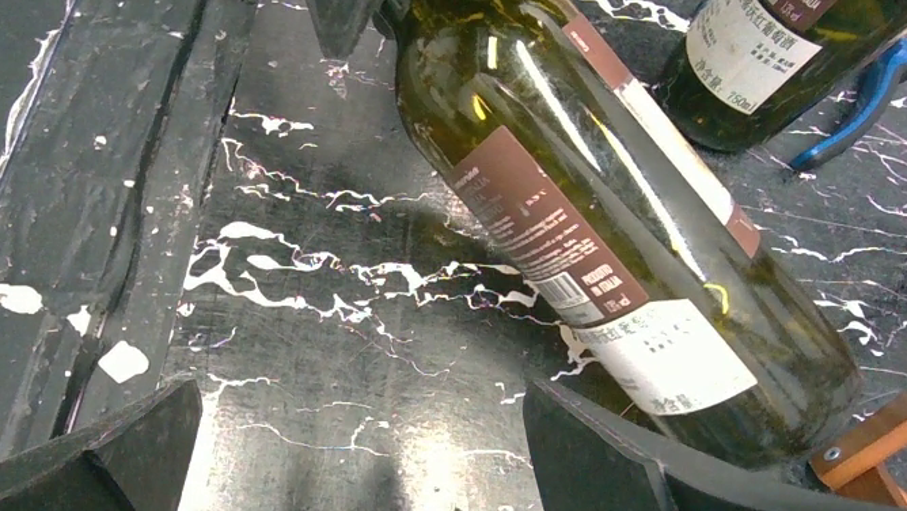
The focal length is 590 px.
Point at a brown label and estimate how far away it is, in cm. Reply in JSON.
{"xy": [524, 211], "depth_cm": 20.4}
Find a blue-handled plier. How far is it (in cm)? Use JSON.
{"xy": [896, 65], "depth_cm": 33.5}
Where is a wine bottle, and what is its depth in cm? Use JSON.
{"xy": [545, 133], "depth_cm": 19.2}
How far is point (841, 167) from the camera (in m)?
0.334
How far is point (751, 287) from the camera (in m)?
0.198
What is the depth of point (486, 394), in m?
0.276
